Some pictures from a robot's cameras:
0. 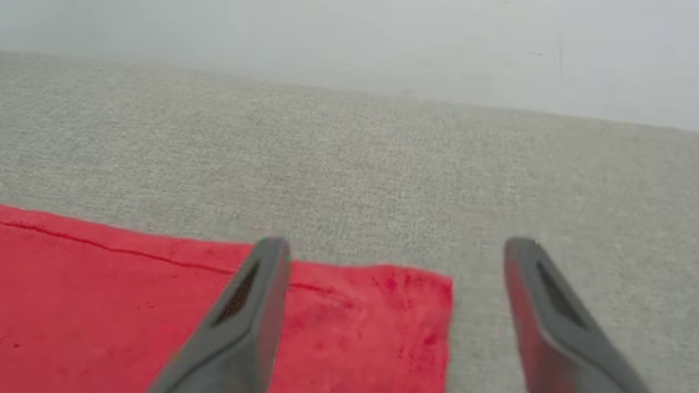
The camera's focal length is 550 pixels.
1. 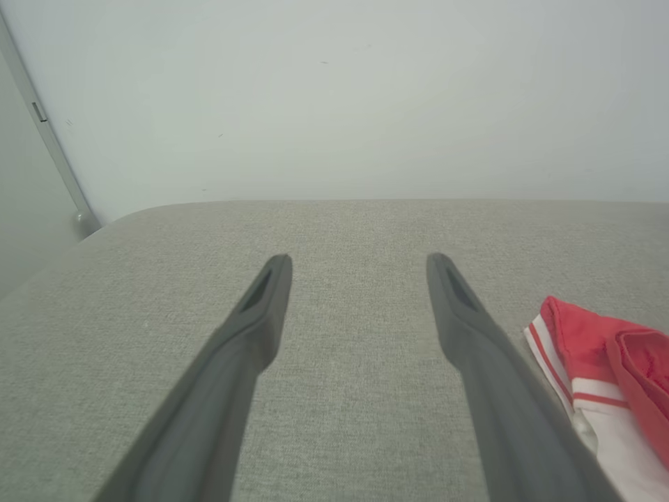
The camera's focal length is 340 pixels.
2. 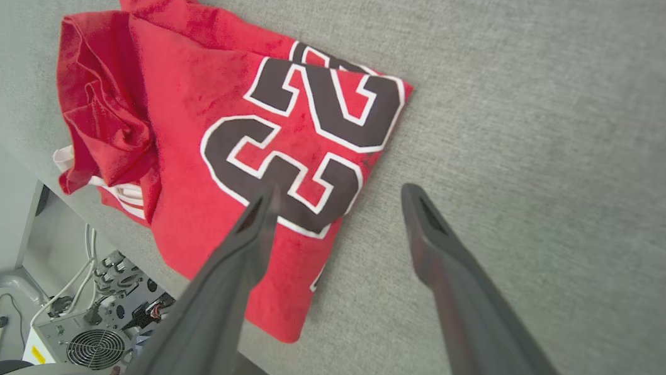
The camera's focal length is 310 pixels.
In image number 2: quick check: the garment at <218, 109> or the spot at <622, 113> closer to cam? The spot at <622, 113>.
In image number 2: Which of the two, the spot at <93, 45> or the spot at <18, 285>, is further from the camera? The spot at <18, 285>.
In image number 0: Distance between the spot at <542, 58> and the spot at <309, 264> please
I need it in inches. 15.8 in.
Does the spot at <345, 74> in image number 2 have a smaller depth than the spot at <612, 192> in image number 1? Yes.
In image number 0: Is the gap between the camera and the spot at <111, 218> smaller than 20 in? Yes.
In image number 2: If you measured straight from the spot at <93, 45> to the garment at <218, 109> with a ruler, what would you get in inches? 3.6 in.
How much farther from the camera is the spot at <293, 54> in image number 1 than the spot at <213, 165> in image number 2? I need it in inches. 16.5 in.
